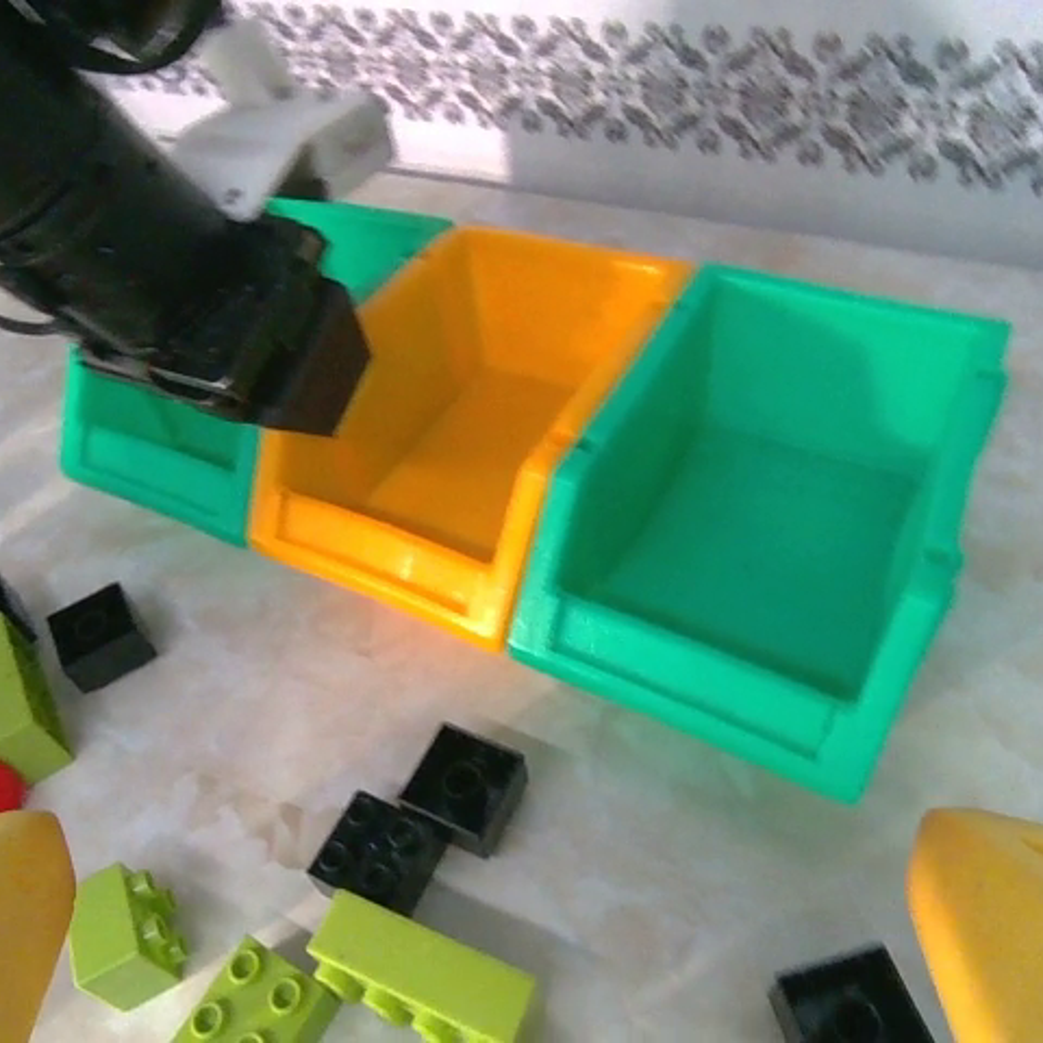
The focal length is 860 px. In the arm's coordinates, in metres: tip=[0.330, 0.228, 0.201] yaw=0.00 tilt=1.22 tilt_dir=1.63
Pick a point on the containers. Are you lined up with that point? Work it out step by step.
Containers: pixel (381, 555)
Where the gripper would land, going straight down: below the picture
Error right in the picture ≈ -0.061 m
Error up in the picture ≈ 0.174 m
Picture right, in the arm's axes = (cos(yaw), sin(yaw)) = (cos(0.00), sin(0.00)) = (1.000, 0.000)
Picture up, in the arm's axes = (-sin(yaw), cos(yaw)) = (0.000, 1.000)
Move = error right × picture right + error up × picture up = -0.061 × (1.000, 0.000) + 0.174 × (0.000, 1.000) = (-0.061, 0.174) m
Target = tip + move = (0.330, 0.228) + (-0.061, 0.174) = (0.269, 0.402) m
Distance to move = √((-0.061)² + 0.174²) = 0.184 m
Lined up (within 0.02 m)? 0.184 ≥ 0.02, so no
